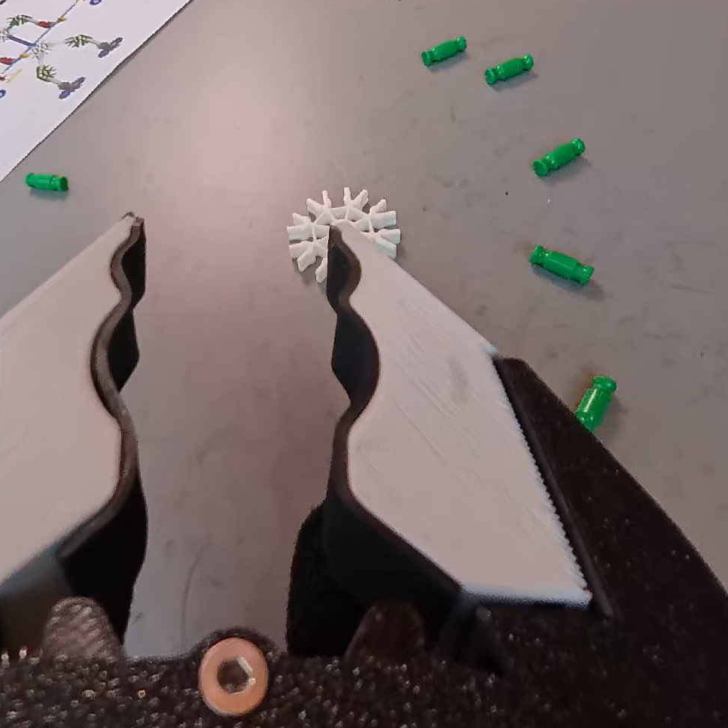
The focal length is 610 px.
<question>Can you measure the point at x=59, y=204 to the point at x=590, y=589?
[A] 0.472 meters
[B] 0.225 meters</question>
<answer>[B] 0.225 meters</answer>
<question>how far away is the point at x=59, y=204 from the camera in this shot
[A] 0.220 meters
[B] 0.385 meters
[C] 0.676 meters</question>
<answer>[A] 0.220 meters</answer>
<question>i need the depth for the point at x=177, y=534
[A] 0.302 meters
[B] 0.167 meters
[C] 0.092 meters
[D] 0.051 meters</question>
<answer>[B] 0.167 meters</answer>
